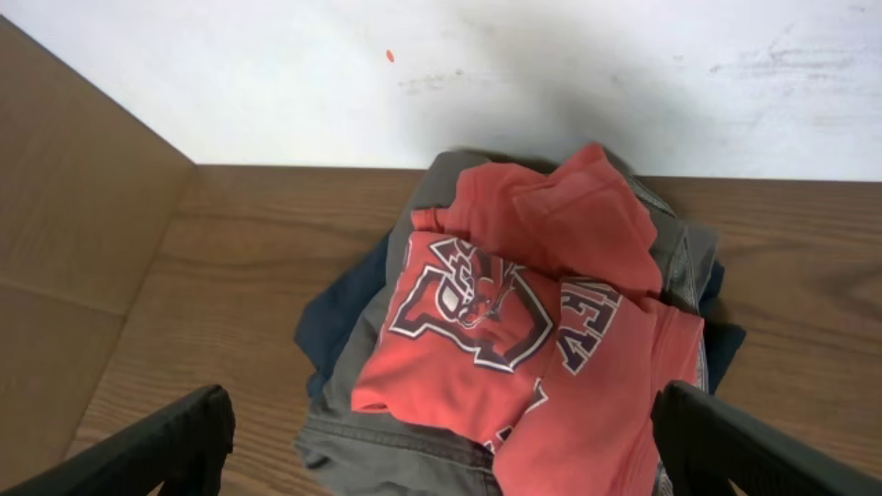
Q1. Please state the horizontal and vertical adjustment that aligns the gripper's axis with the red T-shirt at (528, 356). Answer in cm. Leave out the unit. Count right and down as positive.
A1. (4.9, 10.0)

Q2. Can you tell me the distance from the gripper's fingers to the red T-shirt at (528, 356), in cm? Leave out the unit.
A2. 17.7

